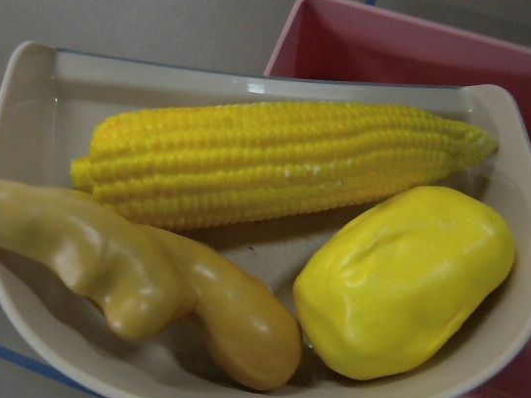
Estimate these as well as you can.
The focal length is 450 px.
After rotating this photo by 360 degrees, is the beige dustpan to the left or right of the ginger root?
Answer: left
To crop the beige dustpan out of this picture while leaving the ginger root in, which edge, right or left, should the crop come from?
Answer: left
Moving your eyes downward from the top of the picture, which do you hit first: the corn cob or the ginger root?
Answer: the corn cob
